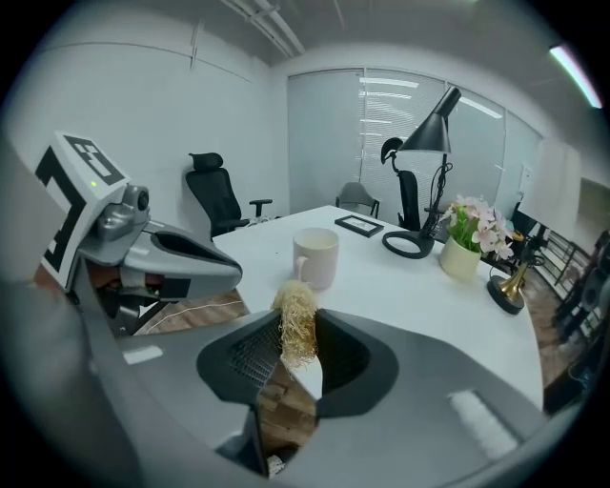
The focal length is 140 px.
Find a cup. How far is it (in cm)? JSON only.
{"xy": [322, 250], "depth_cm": 22.7}
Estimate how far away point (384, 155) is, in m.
0.826
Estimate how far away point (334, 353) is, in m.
0.075
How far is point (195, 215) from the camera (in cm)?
115.6
